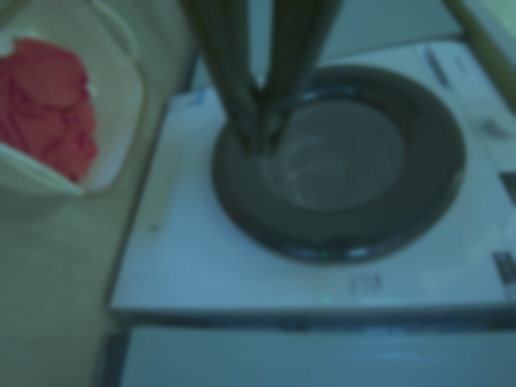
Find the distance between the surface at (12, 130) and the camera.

roughly 0.356 meters

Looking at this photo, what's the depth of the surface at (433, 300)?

roughly 0.383 meters

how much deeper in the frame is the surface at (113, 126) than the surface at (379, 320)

roughly 0.069 meters

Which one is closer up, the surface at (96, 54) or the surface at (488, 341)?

the surface at (488, 341)

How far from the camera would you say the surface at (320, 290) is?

roughly 0.427 meters

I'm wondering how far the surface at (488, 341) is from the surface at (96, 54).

roughly 0.768 meters

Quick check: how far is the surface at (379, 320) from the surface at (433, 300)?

roughly 0.088 meters

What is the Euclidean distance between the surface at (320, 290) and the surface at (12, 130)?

roughly 0.507 meters

